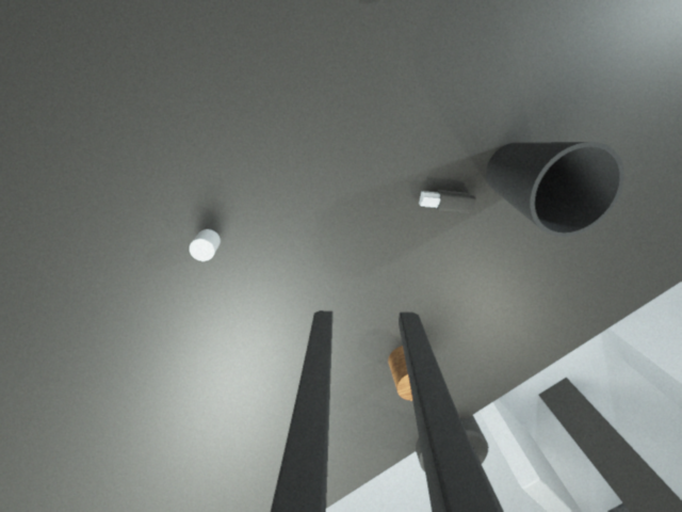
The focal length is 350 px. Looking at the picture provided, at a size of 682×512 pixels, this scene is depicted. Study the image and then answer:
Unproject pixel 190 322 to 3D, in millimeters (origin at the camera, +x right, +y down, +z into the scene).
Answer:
(-150, 66, 348)

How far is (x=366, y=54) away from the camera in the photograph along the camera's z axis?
10.51 inches

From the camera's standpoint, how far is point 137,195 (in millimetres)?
294

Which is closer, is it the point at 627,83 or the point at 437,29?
the point at 437,29

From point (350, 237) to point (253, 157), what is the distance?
11.0cm

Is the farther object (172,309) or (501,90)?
(172,309)

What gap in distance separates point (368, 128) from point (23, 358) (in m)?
0.399

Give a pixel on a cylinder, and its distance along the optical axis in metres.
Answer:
(205, 244), 0.292 metres

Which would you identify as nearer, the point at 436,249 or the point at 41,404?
the point at 436,249

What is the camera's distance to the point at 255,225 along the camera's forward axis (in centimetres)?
31.4

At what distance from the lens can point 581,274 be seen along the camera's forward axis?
0.369 metres

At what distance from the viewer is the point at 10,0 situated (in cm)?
23.4

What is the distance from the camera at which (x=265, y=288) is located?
1.118 feet

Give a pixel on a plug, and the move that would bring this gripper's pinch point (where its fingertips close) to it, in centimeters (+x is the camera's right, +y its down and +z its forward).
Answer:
(449,201), offset (8.5, -6.9, 18.0)

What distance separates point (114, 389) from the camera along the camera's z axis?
37.3cm

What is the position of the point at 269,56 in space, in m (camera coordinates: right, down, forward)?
(-0.054, -0.149, 0.261)

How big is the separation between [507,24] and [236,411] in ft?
1.482

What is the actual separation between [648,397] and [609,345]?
19.03 inches

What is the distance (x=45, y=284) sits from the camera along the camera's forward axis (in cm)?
31.8
